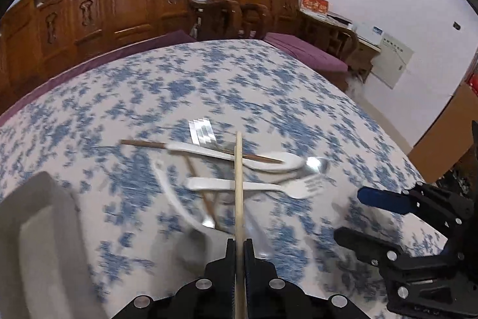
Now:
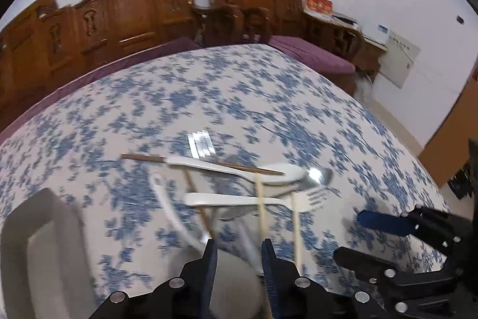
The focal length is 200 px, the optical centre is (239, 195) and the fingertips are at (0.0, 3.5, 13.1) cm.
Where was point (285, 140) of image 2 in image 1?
[283, 131]
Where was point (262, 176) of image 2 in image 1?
[261, 164]
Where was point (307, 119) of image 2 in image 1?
[303, 113]
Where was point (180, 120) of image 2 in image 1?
[179, 108]
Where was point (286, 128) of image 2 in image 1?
[283, 120]
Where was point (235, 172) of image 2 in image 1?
[236, 159]
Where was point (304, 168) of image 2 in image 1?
[301, 158]
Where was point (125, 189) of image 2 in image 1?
[124, 174]
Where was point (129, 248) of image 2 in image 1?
[129, 233]
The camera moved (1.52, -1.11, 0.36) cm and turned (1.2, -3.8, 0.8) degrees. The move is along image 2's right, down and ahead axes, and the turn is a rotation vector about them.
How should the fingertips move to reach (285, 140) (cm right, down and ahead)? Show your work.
Match in image 1: (283, 131)
Lens distortion: small
Without the rotation = (283, 131) rotated by (-1.2, 3.8, -0.8) degrees = (296, 134)
Shift in x = 296 - 285 = 11 px
Pixels from centre = 296 - 239 = 57 px
Depth = (focal length · move right - pixels from centre · move ahead) / shift = (200 · 1.52 - 57 · 0.36) / 11 = (304 - 20.52) / 11 = 283.48 / 11 = 25.8 cm
Right of the camera ≈ 6.2 cm
Down from the camera ≈ -7.4 cm
Offset = (right, down, depth) - fingertips = (6.2, -7.4, 25.8) - (0.0, 3.5, 13.1) = (6.2, -10.9, 12.7) cm
If I closed now, would that point be between the fingertips? no
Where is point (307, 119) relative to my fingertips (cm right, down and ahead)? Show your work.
Match in image 1: (303, 113)
Lens distortion: too large to triangulate
Depth by eye ≈ 29.9 cm
Right of the camera ≈ 11.1 cm
Down from the camera ≈ -12.4 cm
Offset = (right, down, depth) - fingertips = (11.1, -12.4, 29.9) - (0.0, 3.5, 13.1) = (11.1, -15.9, 16.8) cm
If I closed now, would that point be between the fingertips? no
